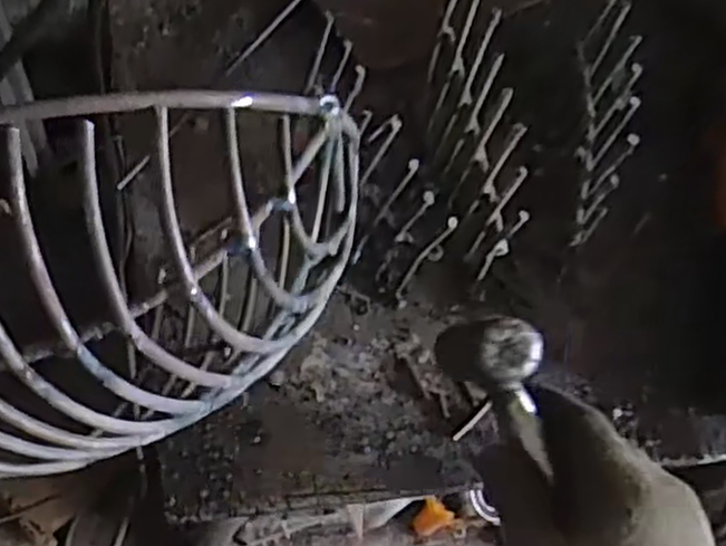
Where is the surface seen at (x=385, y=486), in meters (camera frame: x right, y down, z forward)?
(0.010, 0.119, 0.455)

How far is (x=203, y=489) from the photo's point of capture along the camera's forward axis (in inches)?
16.69

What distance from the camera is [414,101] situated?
58.3cm

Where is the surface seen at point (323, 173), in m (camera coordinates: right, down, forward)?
(-0.016, -0.034, 0.299)

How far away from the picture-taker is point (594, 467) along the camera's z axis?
0.393 metres

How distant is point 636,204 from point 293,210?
0.347m

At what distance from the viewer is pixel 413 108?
581 mm

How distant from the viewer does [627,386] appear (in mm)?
520

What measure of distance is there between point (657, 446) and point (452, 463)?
11.9 centimetres

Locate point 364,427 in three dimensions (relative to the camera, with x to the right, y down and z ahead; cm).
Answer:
(-0.2, 8.8, 46.7)

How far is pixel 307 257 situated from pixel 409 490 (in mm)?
207

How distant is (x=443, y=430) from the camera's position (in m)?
0.476

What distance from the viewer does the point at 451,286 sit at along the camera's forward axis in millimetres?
522

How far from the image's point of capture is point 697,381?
520 mm

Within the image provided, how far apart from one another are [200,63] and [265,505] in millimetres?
296

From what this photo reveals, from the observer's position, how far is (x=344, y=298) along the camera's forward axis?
50.0 centimetres

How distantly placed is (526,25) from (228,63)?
219 mm

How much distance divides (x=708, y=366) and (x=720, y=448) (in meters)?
0.047
